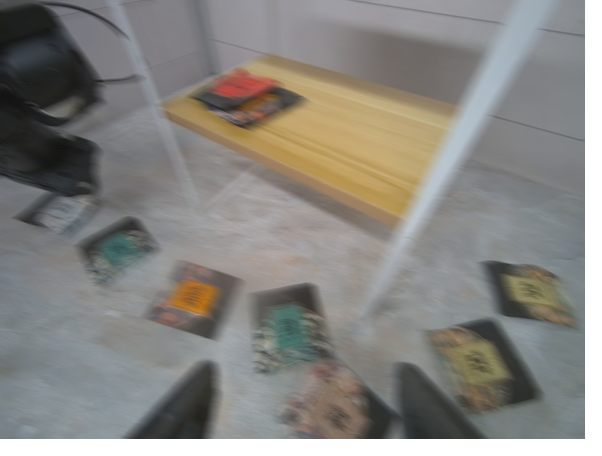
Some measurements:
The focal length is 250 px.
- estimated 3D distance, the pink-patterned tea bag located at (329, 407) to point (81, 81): 0.383 m.
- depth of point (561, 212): 0.391 m.
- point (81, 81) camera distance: 0.256 m.
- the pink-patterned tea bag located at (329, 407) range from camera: 0.234 m.
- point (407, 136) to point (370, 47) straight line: 0.379 m.
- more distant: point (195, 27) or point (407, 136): Point (195, 27).
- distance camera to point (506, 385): 0.237 m.
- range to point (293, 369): 0.260 m.
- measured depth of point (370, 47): 0.515 m.
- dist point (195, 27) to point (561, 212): 0.950 m.
